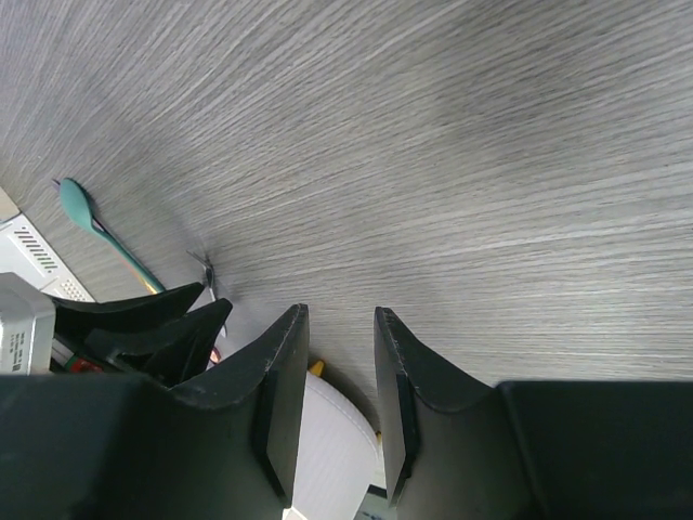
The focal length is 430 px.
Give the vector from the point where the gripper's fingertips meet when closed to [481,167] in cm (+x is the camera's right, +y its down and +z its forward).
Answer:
(5.3, -5.3, 1.0)

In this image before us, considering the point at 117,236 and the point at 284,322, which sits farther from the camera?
the point at 117,236

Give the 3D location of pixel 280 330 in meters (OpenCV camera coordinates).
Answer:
(-0.018, 0.019, 0.112)

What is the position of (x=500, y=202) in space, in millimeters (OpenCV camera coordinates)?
(59, -22, 164)

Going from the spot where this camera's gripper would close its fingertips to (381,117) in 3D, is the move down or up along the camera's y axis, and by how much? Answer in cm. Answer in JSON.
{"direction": "up", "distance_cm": 7.4}

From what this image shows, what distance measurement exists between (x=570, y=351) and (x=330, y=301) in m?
0.136

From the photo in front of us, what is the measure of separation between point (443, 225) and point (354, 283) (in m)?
0.075

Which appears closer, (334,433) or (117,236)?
(334,433)

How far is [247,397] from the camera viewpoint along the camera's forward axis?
6.5 centimetres

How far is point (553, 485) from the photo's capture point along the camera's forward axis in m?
0.029

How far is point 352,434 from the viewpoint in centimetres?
30.4

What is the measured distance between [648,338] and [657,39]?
0.114m

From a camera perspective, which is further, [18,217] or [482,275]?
[18,217]

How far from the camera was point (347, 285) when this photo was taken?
24.9 cm

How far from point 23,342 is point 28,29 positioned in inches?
7.45

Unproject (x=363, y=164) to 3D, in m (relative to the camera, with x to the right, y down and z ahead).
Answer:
(0.007, -0.042, 0.187)

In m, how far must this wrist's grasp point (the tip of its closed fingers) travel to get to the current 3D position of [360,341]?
0.137

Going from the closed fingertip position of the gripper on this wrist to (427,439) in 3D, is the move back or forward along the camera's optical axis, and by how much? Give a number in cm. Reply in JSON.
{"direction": "back", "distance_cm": 9.9}

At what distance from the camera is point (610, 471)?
0.030 m

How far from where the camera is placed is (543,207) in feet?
0.515

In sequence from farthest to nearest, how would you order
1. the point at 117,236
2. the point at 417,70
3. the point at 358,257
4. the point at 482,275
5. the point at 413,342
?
1. the point at 117,236
2. the point at 358,257
3. the point at 482,275
4. the point at 417,70
5. the point at 413,342

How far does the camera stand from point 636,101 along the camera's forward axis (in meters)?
0.122

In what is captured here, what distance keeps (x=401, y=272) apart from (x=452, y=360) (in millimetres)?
66

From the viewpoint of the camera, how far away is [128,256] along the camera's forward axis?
38.4 centimetres

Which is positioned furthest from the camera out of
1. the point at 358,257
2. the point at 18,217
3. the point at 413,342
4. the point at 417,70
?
the point at 18,217

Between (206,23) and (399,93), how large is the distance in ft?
0.305

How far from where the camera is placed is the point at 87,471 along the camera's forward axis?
30mm
